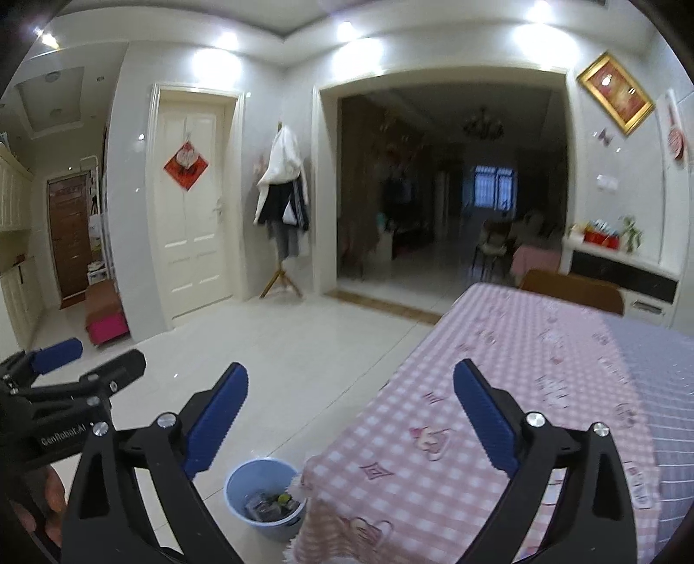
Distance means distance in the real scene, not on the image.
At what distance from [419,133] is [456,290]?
148.71 inches

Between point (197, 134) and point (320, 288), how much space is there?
203.3 centimetres

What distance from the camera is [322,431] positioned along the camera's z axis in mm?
1093

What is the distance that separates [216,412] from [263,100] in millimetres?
2989

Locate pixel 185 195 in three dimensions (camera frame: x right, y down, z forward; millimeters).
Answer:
(-1502, -875, 2008)

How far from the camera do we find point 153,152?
1464 millimetres

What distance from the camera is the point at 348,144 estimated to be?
318.3cm

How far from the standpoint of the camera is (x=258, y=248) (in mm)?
2602

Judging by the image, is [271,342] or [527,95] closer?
[271,342]

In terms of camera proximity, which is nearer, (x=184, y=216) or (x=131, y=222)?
(x=131, y=222)

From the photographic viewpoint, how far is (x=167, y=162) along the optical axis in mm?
1751

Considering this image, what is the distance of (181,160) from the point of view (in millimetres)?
1865

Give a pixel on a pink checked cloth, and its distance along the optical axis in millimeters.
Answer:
(521, 391), 335 millimeters

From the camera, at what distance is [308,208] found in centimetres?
243.9

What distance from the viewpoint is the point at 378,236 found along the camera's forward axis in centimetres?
324.6

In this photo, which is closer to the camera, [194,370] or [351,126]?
[194,370]

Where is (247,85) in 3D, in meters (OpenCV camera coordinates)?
(-1.017, -2.028, 1.928)

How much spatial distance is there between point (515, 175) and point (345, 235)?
4286 mm
